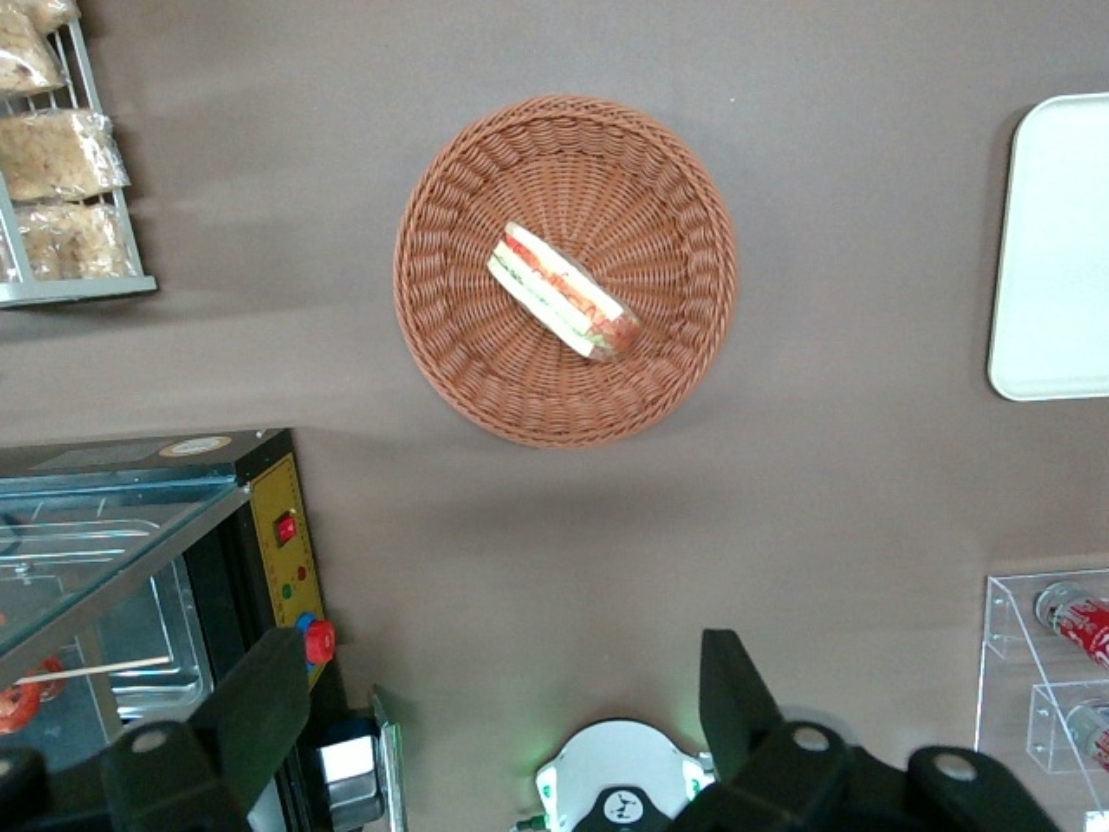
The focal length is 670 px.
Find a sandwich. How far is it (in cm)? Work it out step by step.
Location: (562, 290)
Endpoints: (539, 319), (582, 270)
Apparent span = sqrt((582 - 539)^2 + (319 - 270)^2) = 65 px
Physical span ≈ 5.2 cm
Distance from the camera = focal length * physical span / apparent span = 670 * 5.2 / 65 = 53.6 cm
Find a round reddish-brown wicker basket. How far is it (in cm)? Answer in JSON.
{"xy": [453, 349], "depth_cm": 61.9}
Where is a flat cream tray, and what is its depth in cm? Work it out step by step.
Location: (1052, 247)
Endpoints: (1047, 101), (1047, 399)
Apparent span = 399 - 101 = 298 px
Physical span ≈ 26.3 cm
Distance from the camera = focal length * physical span / apparent span = 670 * 26.3 / 298 = 59.1 cm
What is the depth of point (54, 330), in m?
0.65
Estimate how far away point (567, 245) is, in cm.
60.0
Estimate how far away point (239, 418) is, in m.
0.67
